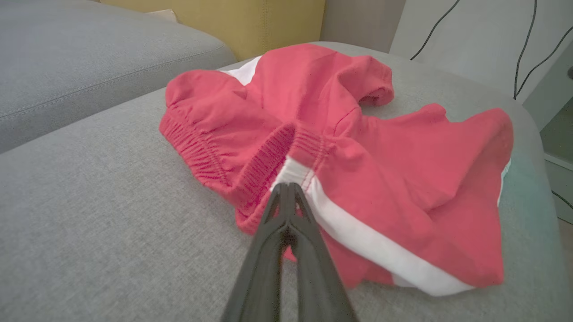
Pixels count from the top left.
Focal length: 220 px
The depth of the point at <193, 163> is thirteen centimetres.
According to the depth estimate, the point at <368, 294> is twelve centimetres from the camera.
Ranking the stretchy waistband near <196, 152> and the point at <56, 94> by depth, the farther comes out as the point at <56, 94>.
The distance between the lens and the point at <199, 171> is thirteen centimetres.
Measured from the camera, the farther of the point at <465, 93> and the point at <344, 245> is the point at <465, 93>.
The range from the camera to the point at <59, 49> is forty-one centimetres.
